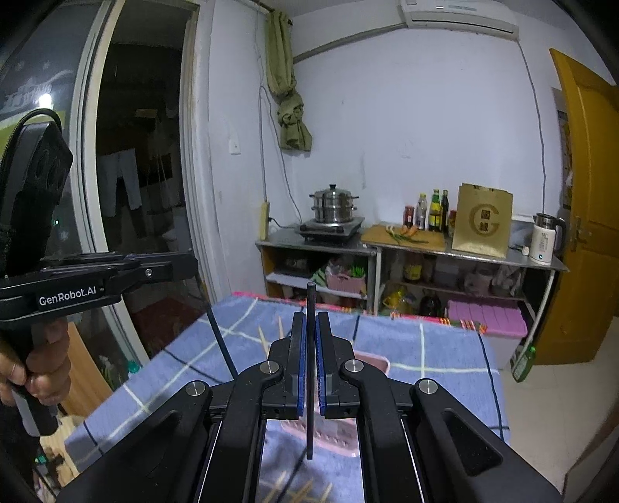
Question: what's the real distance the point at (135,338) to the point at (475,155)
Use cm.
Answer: Just about 213.8 cm.

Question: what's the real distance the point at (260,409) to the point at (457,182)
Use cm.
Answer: Just about 158.8 cm.

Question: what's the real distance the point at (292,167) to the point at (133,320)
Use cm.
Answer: Just about 197.9 cm.

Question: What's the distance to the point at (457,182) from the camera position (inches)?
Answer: I'd estimate 48.0 in.

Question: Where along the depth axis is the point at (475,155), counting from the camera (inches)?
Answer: That's 43.3 in.

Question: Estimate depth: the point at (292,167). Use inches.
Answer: I'd say 67.9 in.

